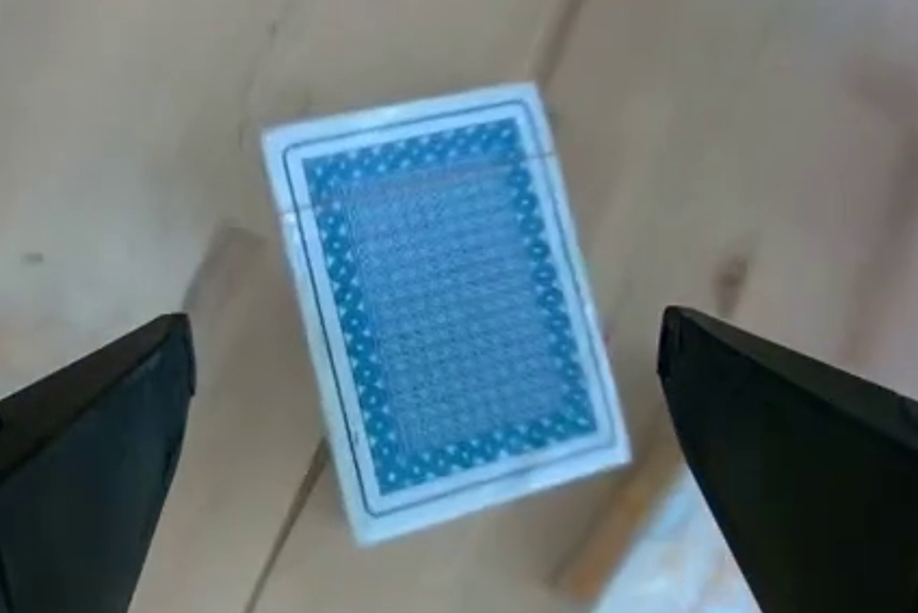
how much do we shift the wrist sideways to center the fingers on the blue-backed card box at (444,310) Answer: Around 5 millimeters right.
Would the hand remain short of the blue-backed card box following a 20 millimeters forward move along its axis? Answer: yes
